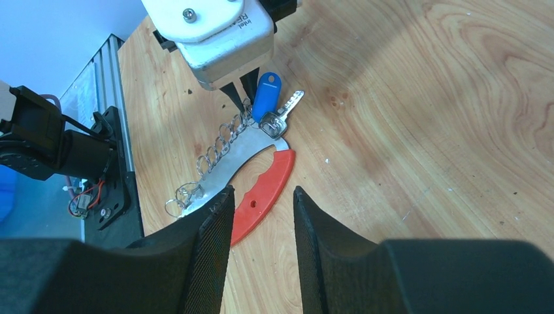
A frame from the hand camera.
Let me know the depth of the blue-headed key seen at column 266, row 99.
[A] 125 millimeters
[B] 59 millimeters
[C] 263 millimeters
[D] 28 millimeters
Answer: C
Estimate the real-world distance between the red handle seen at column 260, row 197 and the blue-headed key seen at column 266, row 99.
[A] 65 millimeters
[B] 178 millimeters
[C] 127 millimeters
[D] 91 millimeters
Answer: D
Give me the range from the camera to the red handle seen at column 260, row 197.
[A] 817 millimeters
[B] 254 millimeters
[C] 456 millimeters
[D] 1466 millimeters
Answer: B
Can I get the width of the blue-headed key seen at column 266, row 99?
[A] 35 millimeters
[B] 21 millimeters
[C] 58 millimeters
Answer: B
